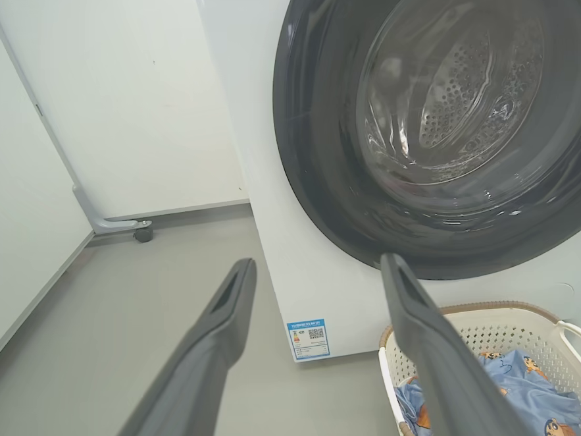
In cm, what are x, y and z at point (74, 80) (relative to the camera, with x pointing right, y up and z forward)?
(-56.6, 36.0, 88.2)

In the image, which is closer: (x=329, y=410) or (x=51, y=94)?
(x=329, y=410)

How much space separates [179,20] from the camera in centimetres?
80.9

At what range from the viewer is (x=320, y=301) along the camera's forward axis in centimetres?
53.9

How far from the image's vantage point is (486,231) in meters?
0.442

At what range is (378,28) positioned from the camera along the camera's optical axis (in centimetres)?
33.3

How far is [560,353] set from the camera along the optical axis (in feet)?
1.498

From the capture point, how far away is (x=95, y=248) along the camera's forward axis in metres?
1.132

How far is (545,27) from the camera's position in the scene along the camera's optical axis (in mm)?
356

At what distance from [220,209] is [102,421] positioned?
0.687 meters

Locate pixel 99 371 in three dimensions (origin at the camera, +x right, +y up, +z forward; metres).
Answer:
(-0.406, -0.326, 0.701)

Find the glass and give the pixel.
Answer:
[455, 101]

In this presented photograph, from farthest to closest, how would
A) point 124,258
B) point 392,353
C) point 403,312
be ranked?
point 124,258
point 392,353
point 403,312

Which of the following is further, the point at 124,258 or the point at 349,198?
the point at 124,258

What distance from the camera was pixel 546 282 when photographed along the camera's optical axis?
1.744 ft

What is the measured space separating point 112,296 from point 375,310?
72.4 cm

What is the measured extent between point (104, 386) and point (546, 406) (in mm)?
786

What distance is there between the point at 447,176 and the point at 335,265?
21.3 centimetres
